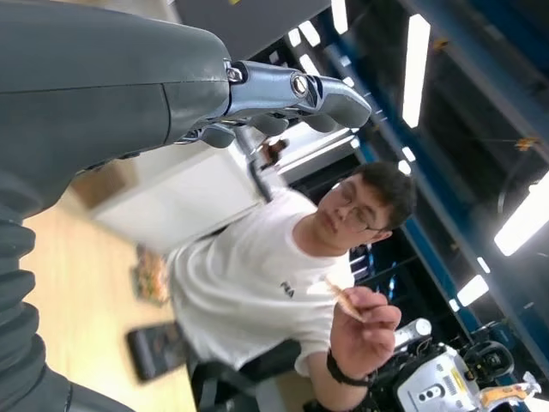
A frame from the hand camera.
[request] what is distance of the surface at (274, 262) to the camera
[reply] Around 0.862 metres.
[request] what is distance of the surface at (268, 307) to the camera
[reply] Around 0.840 metres.
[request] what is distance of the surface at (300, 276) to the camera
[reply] Around 0.848 metres.
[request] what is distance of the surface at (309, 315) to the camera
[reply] Around 0.821 metres.
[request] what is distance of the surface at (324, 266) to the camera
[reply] Around 0.850 metres.
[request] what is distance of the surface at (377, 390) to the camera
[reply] Around 1.943 metres.
